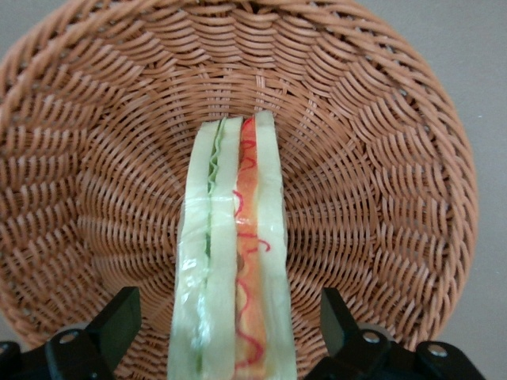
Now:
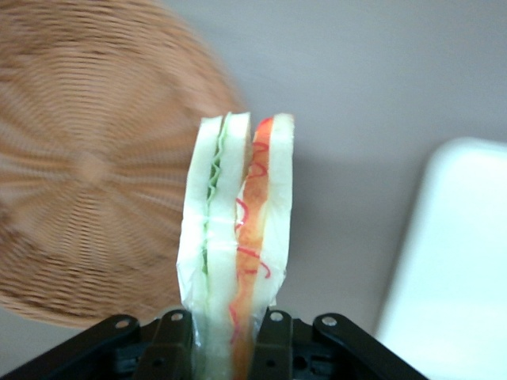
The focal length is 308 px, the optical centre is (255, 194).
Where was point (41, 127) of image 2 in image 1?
[175, 164]
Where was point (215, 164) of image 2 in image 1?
moved
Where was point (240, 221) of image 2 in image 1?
moved
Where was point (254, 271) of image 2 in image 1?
moved
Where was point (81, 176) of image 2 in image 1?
hidden
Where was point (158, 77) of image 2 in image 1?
[357, 146]
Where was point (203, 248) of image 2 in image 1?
moved
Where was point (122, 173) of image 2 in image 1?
hidden
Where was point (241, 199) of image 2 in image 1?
moved
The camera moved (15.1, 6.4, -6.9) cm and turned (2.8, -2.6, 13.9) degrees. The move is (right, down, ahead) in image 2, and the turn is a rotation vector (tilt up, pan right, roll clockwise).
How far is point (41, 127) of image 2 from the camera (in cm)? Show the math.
Match in image 1: (175, 164)
Lens distortion: small
With the camera's turn undone = (175, 164) rotated by (-2.8, 2.6, -13.9) degrees = (187, 197)
Parallax in x = 187 - 41 = 146 px
Pixels from centre = 187 - 255 = -68 px
Depth = (focal length * move right - pixels from centre * move ahead) / parallax = (308 * 15.1 - (-68) * (-6.9)) / 146 = (4650.8 - 469.2) / 146 = 4181.6 / 146 = 28.6 cm
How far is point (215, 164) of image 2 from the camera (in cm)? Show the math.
Match in image 1: it moved, so can't triangulate
Depth ~ 13.4 cm
